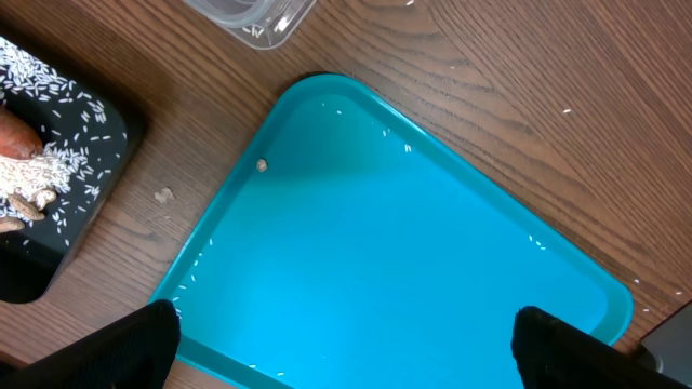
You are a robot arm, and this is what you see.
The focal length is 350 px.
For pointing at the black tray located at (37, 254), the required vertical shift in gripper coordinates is down.
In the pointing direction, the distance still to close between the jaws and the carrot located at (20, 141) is 17.5cm.
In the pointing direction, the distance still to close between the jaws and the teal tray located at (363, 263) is 19.5cm.
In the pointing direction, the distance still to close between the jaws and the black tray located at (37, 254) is 17.5cm.
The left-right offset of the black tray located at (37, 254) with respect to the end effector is 26.7cm to the left.
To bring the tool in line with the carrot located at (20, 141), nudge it left.
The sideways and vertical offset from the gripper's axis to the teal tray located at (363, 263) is 1.6cm to the right and 12.8cm down.
